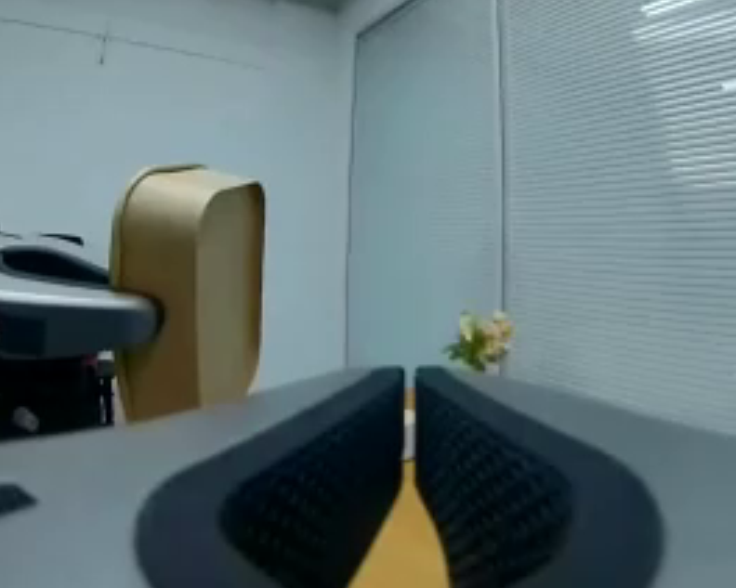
<question>What's the camera's distance to point x=506, y=37?
(A) 1.22m
(B) 2.09m
(C) 0.71m
(D) 0.41m</question>
<answer>A</answer>
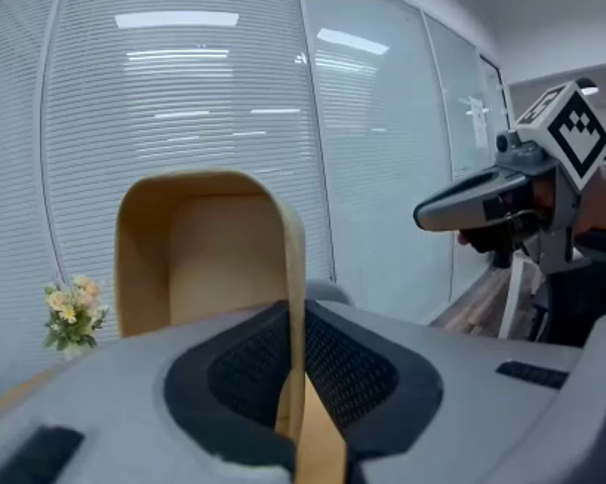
<question>What's the camera's distance to point x=239, y=99?
(A) 0.36m
(B) 0.69m
(C) 1.35m</question>
<answer>B</answer>
